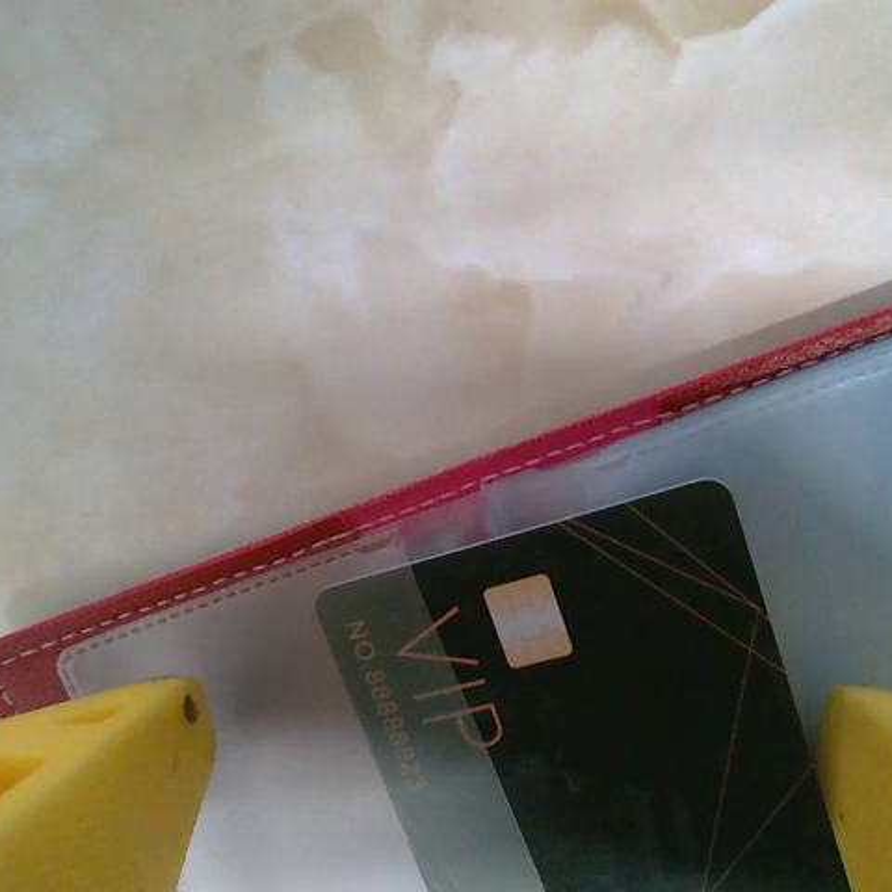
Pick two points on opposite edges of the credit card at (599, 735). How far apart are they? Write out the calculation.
Real size ≈ 5.5 cm
Opposite edges: (392, 795), (787, 682)
Apparent size = sqrt((787 - 392)^2 + (795 - 682)^2) = 411 px
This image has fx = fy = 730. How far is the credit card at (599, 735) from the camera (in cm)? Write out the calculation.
Distance from the camera = focal length * real size / apparent size = 730 * 5.5 / 411 = 9.8 cm
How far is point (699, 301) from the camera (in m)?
0.092
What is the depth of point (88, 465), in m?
0.103
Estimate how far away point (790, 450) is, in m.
0.090
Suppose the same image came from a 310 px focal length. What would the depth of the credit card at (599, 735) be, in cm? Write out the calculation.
Distance from the camera = focal length * real size / apparent size = 310 * 5.5 / 411 = 4.1 cm
